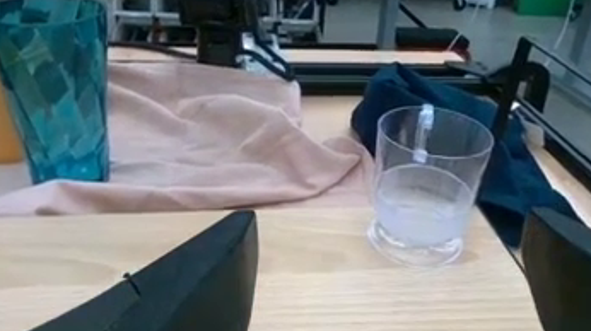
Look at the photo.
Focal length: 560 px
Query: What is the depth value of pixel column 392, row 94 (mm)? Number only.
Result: 528
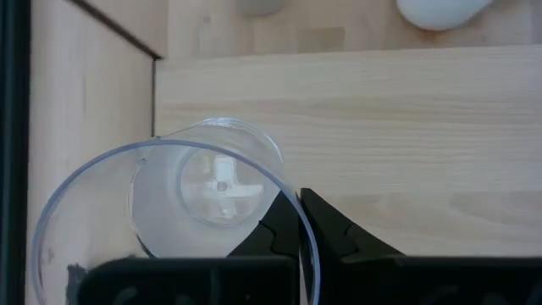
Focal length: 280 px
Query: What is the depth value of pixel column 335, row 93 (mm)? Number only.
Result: 233
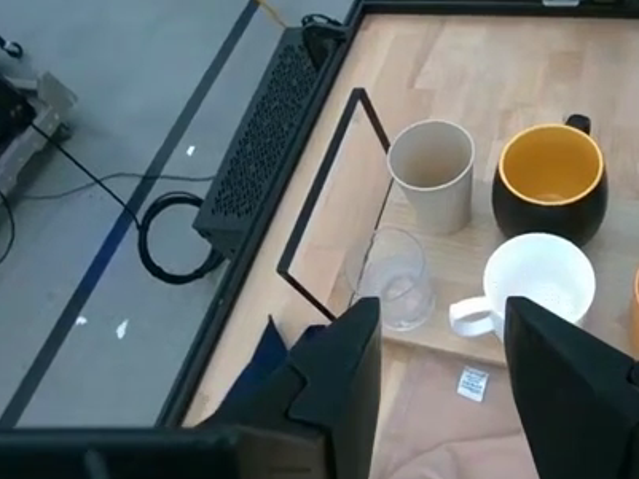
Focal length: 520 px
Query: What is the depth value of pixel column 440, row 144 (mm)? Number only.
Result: 493
